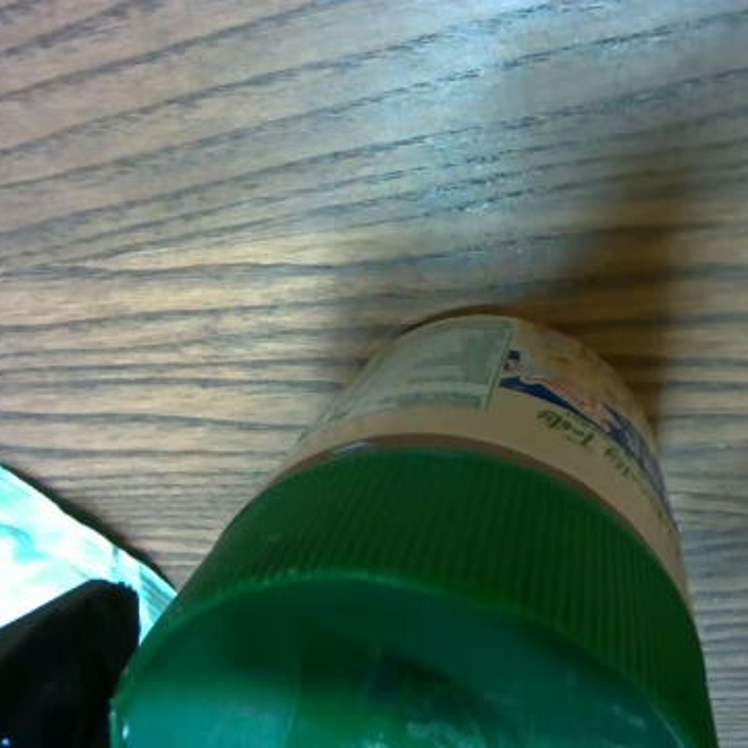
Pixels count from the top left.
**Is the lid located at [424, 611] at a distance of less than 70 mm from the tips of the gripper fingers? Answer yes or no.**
yes

